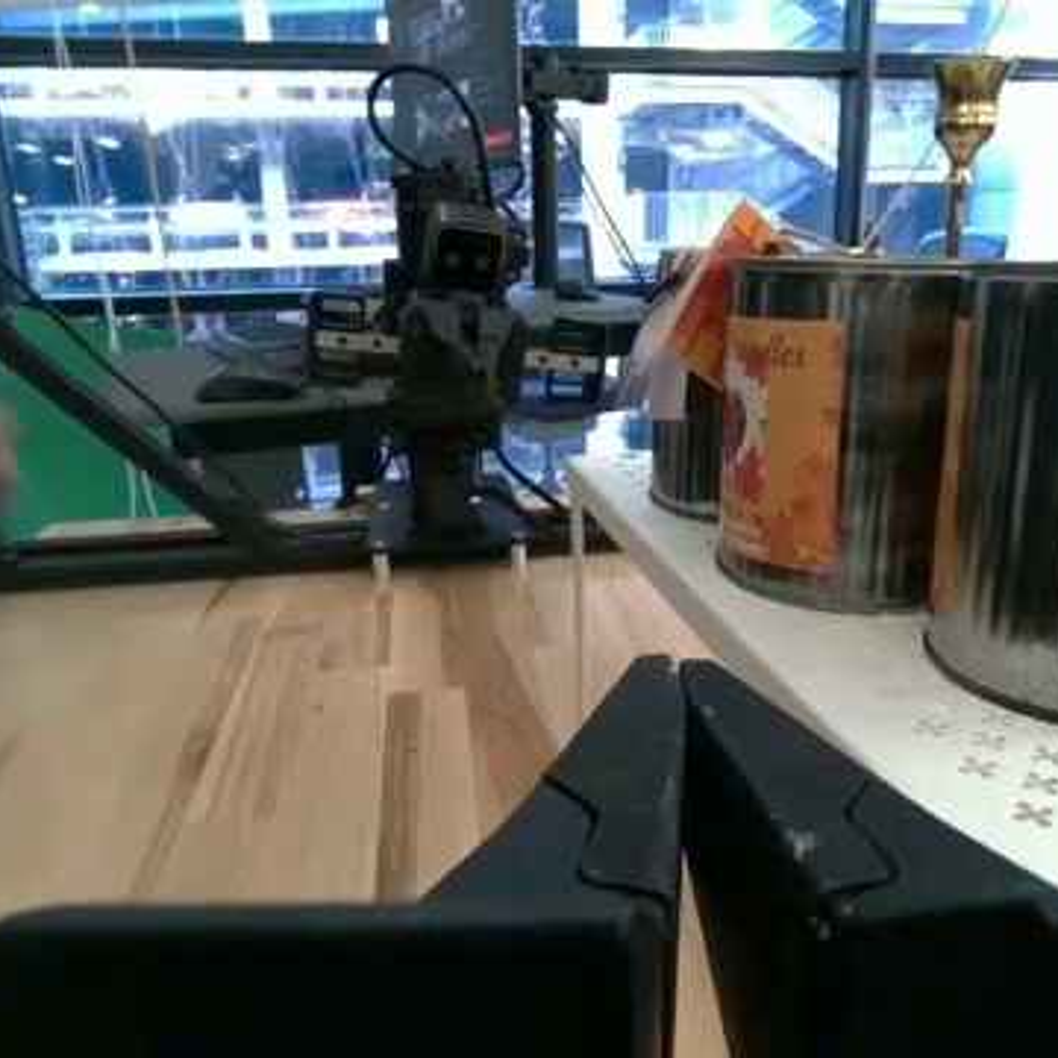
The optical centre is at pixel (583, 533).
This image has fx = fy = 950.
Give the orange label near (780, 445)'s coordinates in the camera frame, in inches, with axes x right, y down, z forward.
(1.9, -0.9, 10.0)

